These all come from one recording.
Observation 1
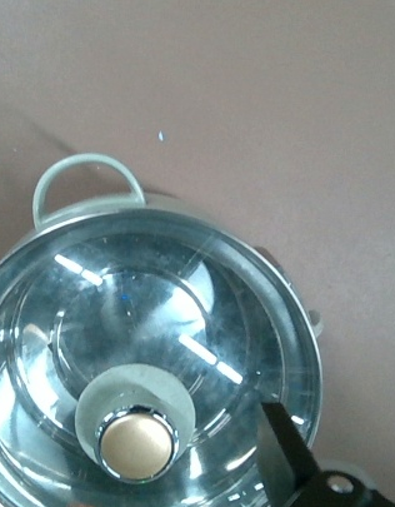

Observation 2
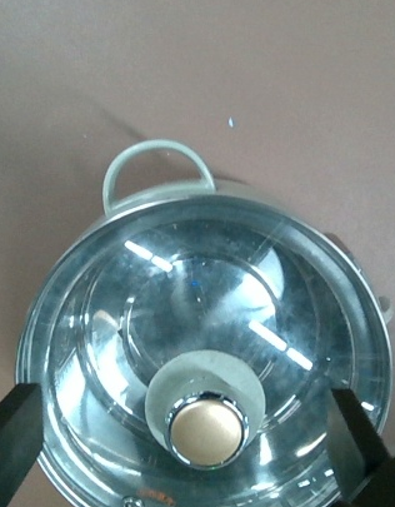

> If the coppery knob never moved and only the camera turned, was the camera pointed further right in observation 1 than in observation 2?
Yes
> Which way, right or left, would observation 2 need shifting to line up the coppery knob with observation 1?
Left
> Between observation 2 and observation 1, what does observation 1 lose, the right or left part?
Left
